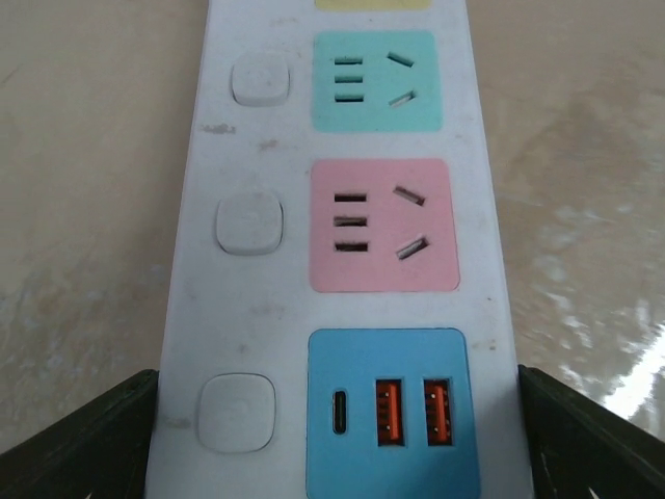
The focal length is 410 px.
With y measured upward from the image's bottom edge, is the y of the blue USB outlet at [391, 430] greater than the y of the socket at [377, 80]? no
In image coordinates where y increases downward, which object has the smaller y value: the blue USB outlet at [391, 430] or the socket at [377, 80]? the socket
